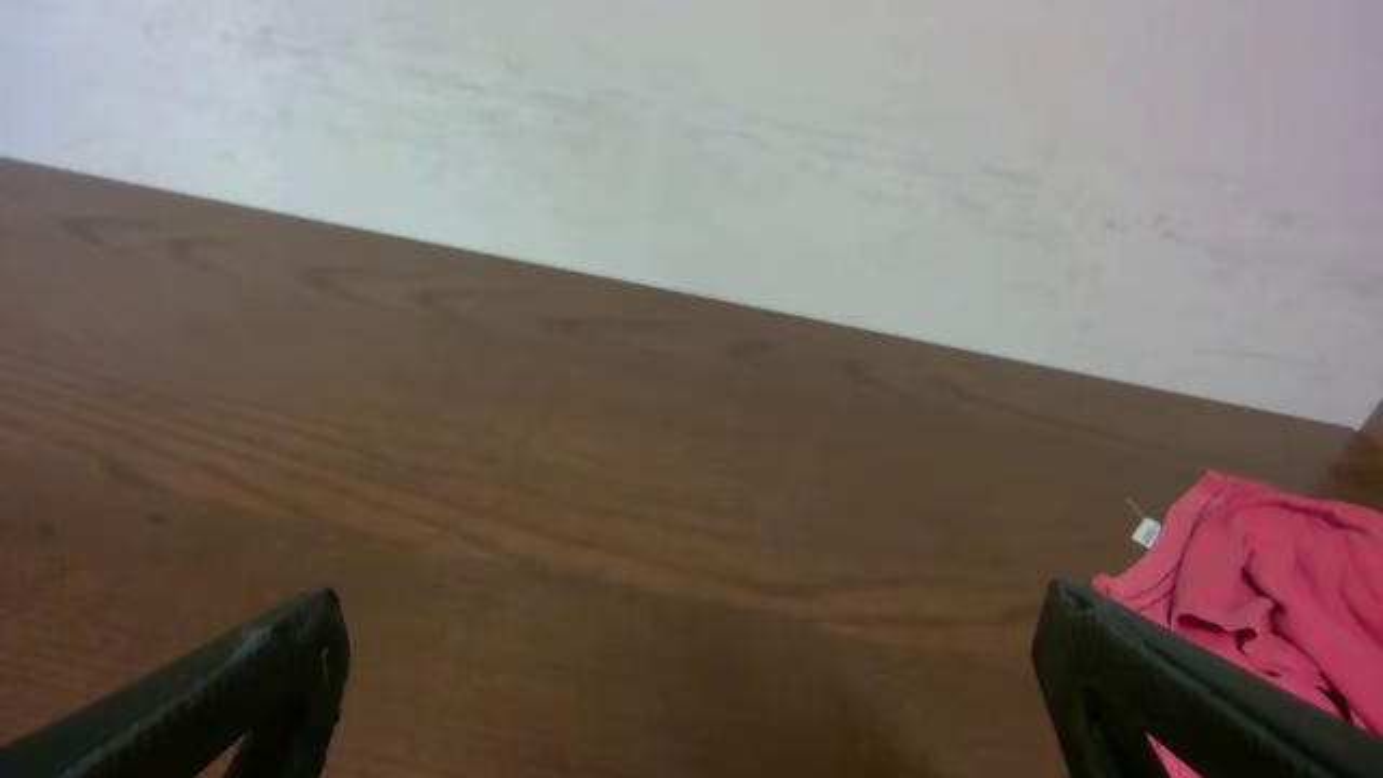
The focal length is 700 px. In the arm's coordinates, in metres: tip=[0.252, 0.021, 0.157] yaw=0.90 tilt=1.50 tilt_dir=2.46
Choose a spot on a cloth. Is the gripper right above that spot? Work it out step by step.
Cloth: pixel (1256, 580)
Going straight down, the gripper lands: below the image
Offset right in the image ≈ 0.332 m
Offset up in the image ≈ 0.214 m
Image right, in the arm's axes = (cos(yaw), sin(yaw)) = (cos(0.90), sin(0.90)) = (0.622, 0.783)
Image up, in the arm's axes = (-sin(yaw), cos(yaw)) = (-0.783, 0.622)
Move = offset right × image right + offset up × image up = 0.332 × (0.622, 0.783) + 0.214 × (-0.783, 0.622) = (0.039, 0.393) m
New position = tip + move = (0.252, 0.021) + (0.039, 0.393) = (0.291, 0.414) m
Distance to move = √(0.039² + 0.393²) = 0.395 m
Lined up (within 0.02 m)? 0.395 ≥ 0.02, so no
